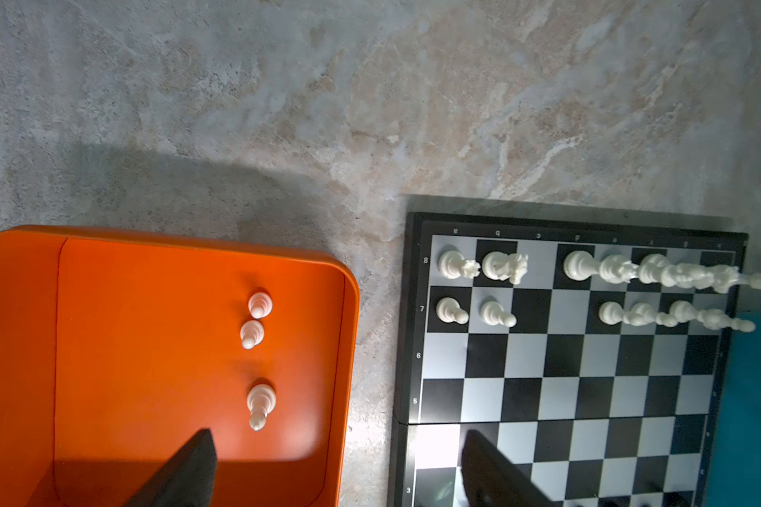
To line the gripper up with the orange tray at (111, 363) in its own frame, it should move 15 centimeters to the left and 6 centimeters down.
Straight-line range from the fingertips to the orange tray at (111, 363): 19 centimeters.
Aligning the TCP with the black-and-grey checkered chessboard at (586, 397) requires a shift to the right.
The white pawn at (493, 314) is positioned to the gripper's right.
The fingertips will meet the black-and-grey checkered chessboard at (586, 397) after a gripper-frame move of 20 centimeters to the right, 11 centimeters down and 11 centimeters forward.
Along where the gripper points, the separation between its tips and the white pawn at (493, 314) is 12 centimeters.
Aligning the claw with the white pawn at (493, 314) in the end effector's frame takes 11 centimeters to the right and 4 centimeters down.
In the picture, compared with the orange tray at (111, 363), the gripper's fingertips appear lower.
